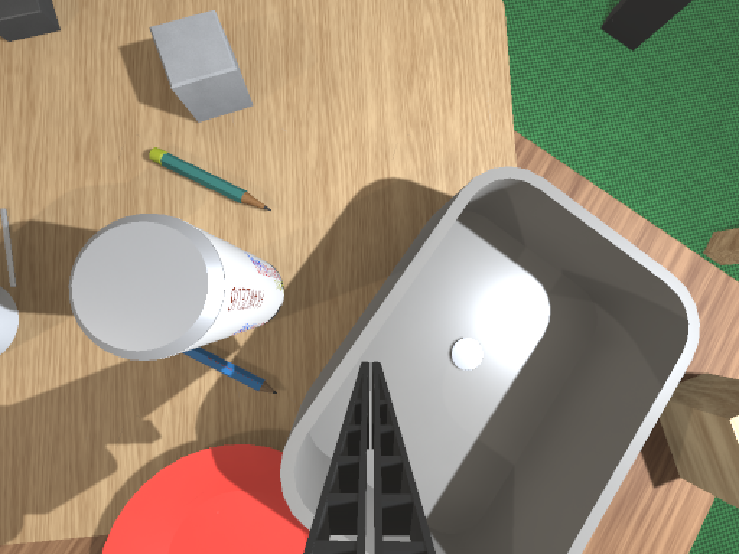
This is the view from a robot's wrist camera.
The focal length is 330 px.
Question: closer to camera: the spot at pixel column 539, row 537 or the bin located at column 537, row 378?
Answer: the spot at pixel column 539, row 537

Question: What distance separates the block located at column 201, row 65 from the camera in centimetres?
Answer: 21.1 centimeters

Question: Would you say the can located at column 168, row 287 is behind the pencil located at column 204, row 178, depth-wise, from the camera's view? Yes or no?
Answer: no

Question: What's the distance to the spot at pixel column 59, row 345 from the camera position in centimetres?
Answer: 23.3 centimeters

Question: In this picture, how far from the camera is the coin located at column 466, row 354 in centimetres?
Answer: 25.2 centimeters

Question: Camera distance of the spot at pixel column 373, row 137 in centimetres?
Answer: 26.3 centimeters

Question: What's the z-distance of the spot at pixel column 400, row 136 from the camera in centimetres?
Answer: 26.5 centimeters

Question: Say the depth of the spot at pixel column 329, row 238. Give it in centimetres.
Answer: 25.4 centimeters

